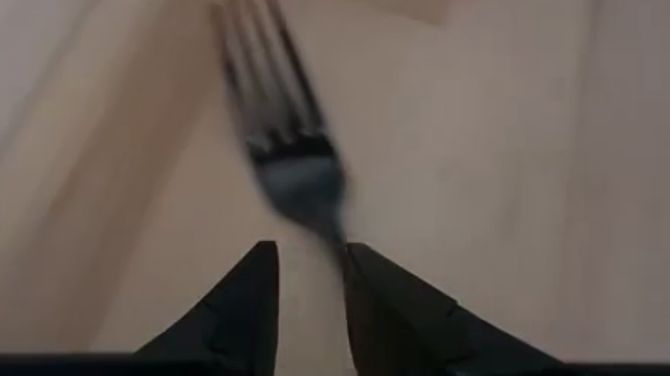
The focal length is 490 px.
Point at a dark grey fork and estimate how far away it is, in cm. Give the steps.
Location: (279, 119)
Edge pixels: (242, 142), (320, 112)
Apparent size = √((320 − 242)² + (142 − 112)²) = 84 px
Real size ≈ 2.5 cm
Depth = focal length × real size ÷ apparent size = 490 × 2.5 ÷ 84 = 14.6 cm
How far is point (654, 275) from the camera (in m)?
0.136
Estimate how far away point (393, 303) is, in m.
0.077
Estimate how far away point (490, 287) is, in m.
0.133
